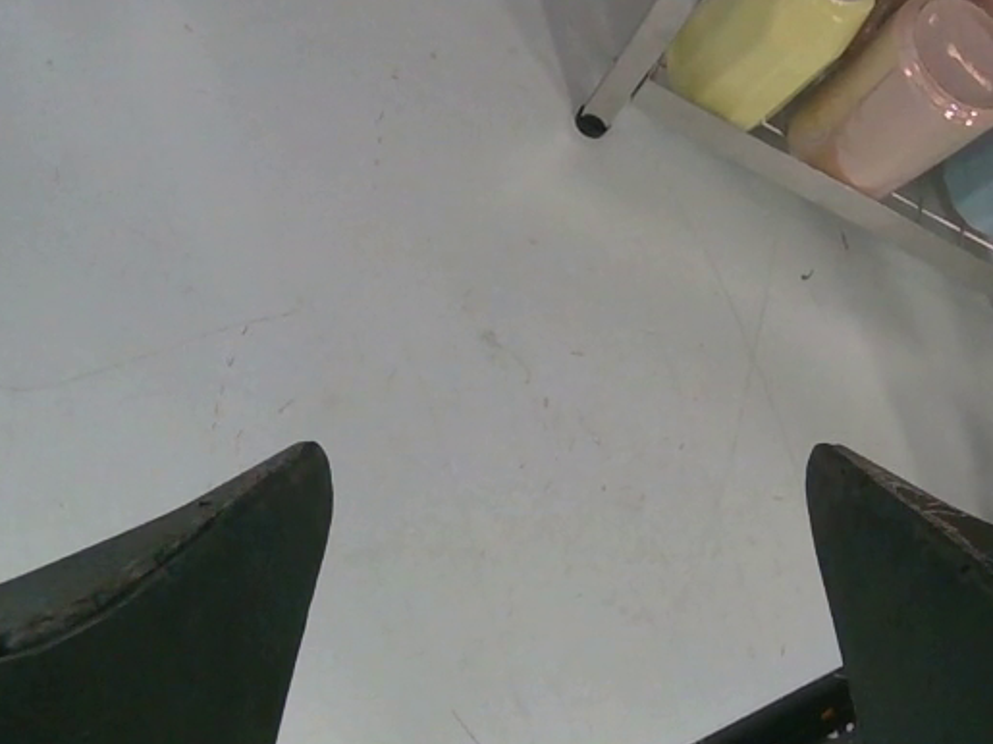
Along the direction of approach, how far does the mug located at x=924, y=89 lie ahead of the tips, in centimeters? A rough figure will do.
Answer:
32 centimetres.
Relative to where the hand is now, is the mug located at x=924, y=89 left or right?
Answer:
From what I can see, right.
